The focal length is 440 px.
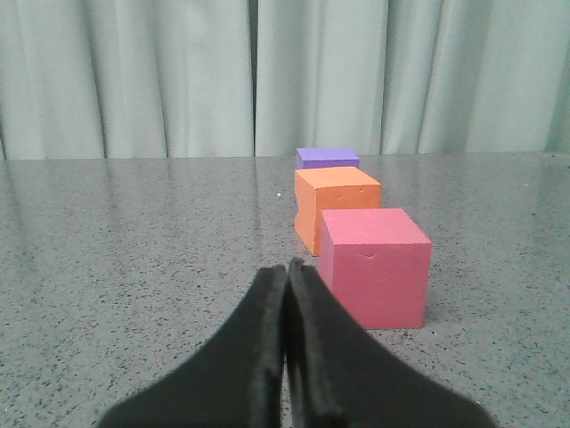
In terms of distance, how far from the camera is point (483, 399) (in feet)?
0.729

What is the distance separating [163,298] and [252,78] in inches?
18.07

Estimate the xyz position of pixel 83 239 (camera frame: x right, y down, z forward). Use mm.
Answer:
(-189, 42, 411)

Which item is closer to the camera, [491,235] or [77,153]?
[491,235]

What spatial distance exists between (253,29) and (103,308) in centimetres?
50.3

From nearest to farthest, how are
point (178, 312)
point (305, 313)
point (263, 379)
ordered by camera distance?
point (263, 379), point (305, 313), point (178, 312)

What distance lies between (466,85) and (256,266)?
1.784 ft

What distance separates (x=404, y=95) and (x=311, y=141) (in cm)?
16.9

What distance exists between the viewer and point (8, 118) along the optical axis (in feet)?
2.228

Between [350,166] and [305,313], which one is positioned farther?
[350,166]

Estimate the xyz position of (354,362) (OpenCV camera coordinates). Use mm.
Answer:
(11, 28, 72)

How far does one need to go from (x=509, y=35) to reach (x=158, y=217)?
0.614 m

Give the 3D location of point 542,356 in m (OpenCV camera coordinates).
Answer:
(0.148, 0.093, 0.254)

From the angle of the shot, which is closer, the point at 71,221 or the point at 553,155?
the point at 71,221

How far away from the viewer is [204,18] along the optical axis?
0.651 meters

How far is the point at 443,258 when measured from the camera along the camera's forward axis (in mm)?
374

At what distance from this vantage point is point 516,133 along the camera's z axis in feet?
2.486

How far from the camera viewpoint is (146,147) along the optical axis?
0.701 meters

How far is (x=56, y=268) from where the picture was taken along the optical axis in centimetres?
35.6

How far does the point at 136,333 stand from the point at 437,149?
61.8cm

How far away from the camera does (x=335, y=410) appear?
0.194 ft

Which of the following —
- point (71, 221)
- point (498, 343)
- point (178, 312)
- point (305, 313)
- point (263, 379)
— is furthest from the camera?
point (71, 221)

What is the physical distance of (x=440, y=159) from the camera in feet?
2.321
